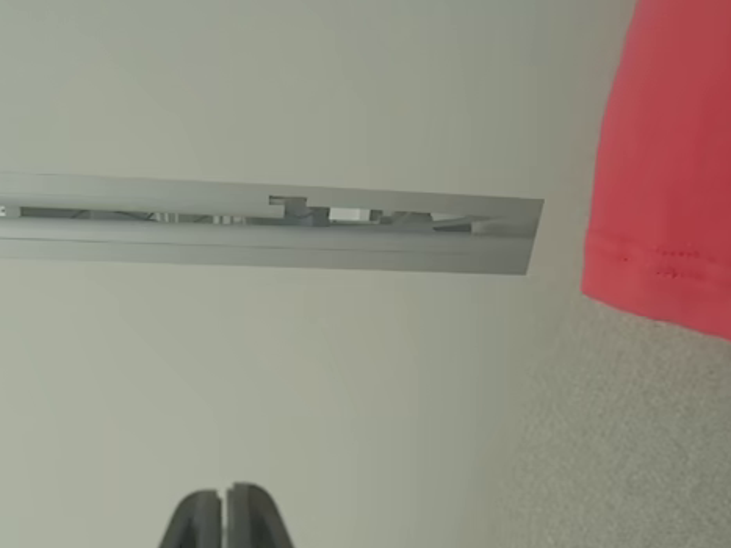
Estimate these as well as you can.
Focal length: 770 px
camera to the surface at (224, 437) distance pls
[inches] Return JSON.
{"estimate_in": 25.1}
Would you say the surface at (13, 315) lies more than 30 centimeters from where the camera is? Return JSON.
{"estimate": true}
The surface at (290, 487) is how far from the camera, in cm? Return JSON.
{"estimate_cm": 66.1}
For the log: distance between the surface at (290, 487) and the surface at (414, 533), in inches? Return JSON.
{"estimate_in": 4.7}
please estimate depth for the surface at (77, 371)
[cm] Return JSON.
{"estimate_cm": 60.7}
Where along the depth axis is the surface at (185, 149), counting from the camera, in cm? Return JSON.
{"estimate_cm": 56.7}
